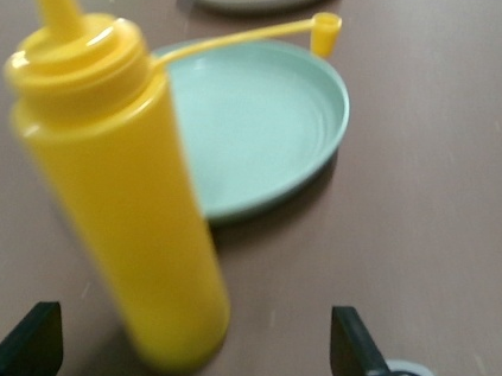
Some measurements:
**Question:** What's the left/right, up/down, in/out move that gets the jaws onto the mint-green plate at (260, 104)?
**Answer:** 35 millimeters right, then 70 millimeters up, then 192 millimeters forward

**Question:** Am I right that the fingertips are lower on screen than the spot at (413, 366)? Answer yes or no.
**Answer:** no

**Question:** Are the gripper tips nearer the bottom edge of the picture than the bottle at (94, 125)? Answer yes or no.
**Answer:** yes

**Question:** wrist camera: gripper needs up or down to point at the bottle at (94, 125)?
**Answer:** up

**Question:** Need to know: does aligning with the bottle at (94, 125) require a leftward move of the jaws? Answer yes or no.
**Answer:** yes

